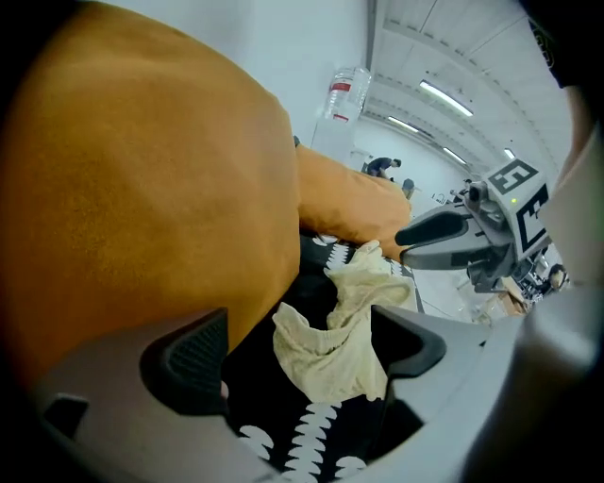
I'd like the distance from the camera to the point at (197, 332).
About 2.4 inches
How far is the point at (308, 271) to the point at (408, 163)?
About 196.2 inches
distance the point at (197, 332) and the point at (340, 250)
About 14.4 inches
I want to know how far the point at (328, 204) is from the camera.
About 15.6 inches
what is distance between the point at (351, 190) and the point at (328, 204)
About 4.1 inches
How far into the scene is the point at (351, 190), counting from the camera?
About 16.8 inches
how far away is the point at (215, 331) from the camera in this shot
About 3.1 inches
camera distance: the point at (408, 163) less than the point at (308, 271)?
No
